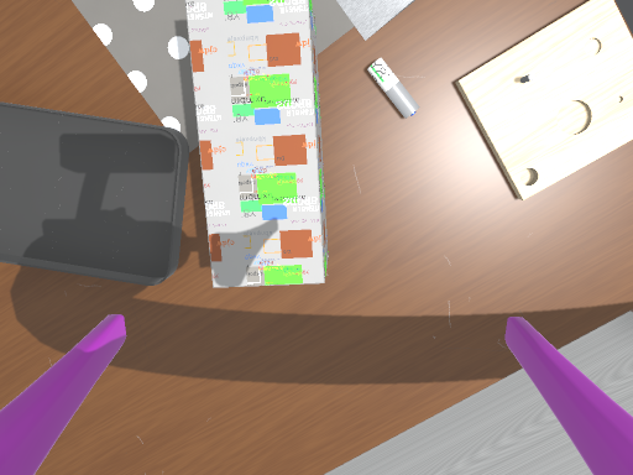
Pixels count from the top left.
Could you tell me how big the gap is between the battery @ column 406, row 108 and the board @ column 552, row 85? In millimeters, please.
35 millimeters.
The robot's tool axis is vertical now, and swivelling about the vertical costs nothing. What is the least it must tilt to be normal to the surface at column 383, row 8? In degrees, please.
10°.
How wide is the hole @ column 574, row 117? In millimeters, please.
27 millimeters.
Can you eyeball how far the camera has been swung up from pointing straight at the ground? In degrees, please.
11°.
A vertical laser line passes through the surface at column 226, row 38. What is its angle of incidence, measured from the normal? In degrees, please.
0°.
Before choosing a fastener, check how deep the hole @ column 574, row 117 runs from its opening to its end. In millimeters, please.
6 millimeters.
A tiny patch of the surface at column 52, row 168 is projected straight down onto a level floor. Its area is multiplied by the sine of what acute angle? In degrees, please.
90°.
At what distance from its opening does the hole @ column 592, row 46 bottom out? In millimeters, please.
3 millimeters.
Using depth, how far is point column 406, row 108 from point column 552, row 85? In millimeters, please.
114 millimeters.
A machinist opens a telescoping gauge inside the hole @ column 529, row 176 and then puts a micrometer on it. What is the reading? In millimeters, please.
14 millimeters.
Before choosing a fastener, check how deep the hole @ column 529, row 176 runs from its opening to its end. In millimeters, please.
11 millimeters.
